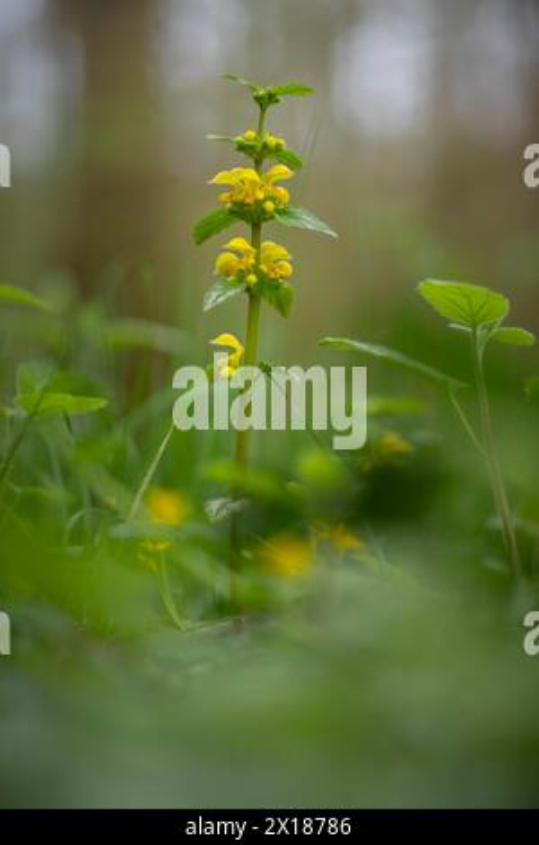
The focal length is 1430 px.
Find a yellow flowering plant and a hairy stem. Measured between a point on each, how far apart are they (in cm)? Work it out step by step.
Yellow flowering plant: pixel (254, 252), depth ≈ 71.8 cm
Hairy stem: pixel (248, 364), depth ≈ 71.1 cm
Offset in the image plane ≈ 5.6 cm
Depth offset = 71.8 - 71.1 = 0.7 cm
Distance = √(offset in the image plane² + depth offset²) = √(5.6² + 0.7²) = 5.6 cm
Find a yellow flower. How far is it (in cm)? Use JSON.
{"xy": [254, 186], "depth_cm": 71.5}
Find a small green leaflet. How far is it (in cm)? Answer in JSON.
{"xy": [392, 358], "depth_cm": 68.8}
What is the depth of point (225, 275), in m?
0.72
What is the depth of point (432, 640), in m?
0.51
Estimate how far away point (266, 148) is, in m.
0.72
